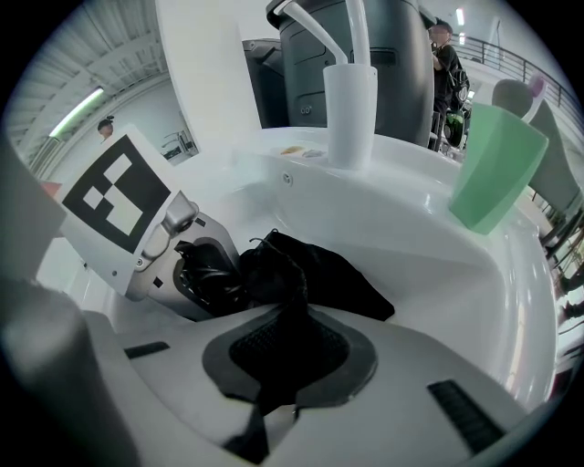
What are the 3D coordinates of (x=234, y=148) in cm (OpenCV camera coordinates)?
(-18.9, -26.7, 36.7)

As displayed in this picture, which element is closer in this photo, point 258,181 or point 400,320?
point 400,320

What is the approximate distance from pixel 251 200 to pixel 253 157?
0.102 meters

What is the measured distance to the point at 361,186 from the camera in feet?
0.437

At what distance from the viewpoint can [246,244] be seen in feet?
0.952

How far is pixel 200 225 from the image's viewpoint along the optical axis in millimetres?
128

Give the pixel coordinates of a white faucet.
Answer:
(351, 99)

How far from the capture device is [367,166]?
0.486ft

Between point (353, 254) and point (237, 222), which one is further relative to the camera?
point (237, 222)

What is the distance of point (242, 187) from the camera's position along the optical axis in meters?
0.285

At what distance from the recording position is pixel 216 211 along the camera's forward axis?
10.58 inches

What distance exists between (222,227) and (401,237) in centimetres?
19.8

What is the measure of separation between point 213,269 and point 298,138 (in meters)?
0.292

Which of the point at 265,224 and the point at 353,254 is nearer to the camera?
the point at 353,254

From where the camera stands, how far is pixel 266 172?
0.272m

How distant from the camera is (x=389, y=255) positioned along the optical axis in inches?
5.45

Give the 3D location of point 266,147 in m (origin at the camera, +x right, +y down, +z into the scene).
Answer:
(-0.064, -0.197, 0.279)

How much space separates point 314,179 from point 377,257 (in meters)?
0.132
